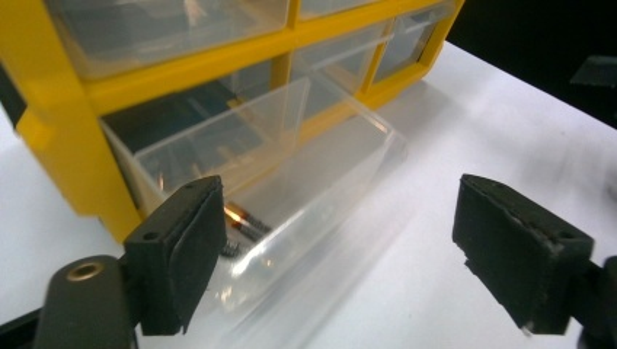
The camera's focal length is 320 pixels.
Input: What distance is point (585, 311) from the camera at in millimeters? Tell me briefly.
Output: Around 61 millimetres.
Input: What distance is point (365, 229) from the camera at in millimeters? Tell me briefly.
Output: Around 256 millimetres.
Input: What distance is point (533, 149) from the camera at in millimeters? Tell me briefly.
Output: Around 364 millimetres.
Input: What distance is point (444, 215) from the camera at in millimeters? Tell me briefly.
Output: Around 279 millimetres.
